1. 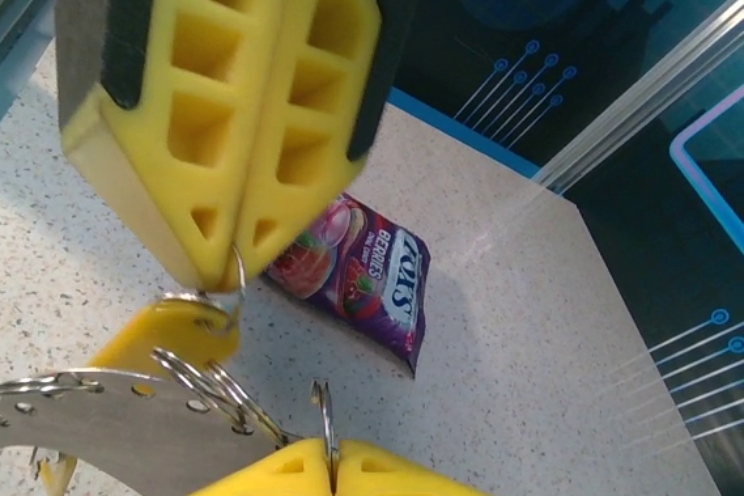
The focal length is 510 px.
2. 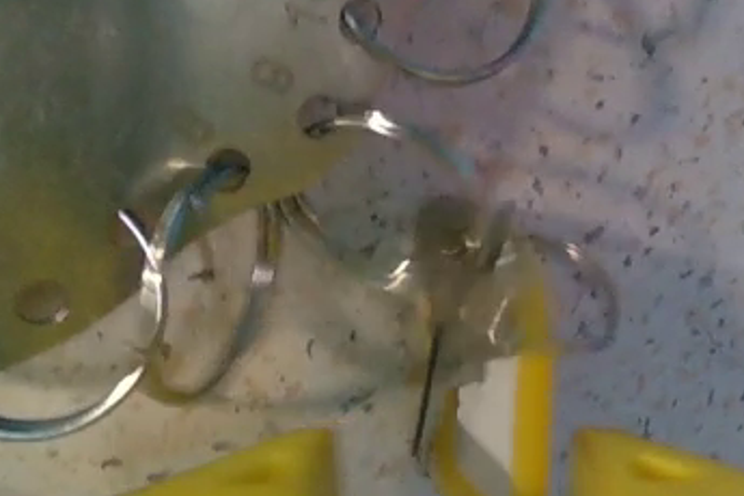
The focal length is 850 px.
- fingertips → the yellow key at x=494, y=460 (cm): 0.7
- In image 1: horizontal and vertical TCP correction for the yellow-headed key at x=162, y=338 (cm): 3.3 left, 1.8 up
